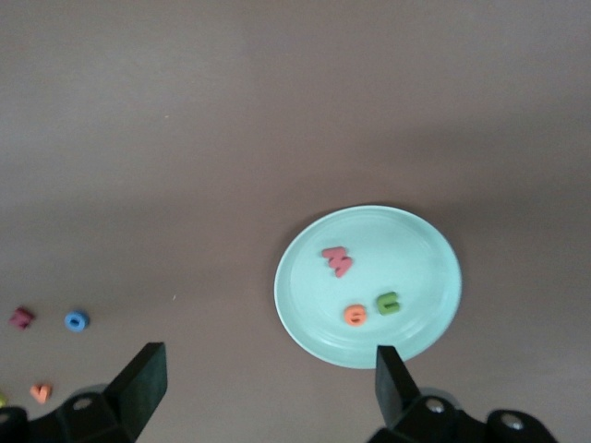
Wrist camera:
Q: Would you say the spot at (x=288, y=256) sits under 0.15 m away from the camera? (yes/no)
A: no
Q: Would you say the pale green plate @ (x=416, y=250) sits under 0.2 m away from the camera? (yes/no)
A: no
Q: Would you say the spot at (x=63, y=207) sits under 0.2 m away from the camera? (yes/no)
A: no
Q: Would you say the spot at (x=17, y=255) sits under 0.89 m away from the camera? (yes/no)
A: yes
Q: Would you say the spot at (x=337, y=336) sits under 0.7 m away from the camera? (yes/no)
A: yes
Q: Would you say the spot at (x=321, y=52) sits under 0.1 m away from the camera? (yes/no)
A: no
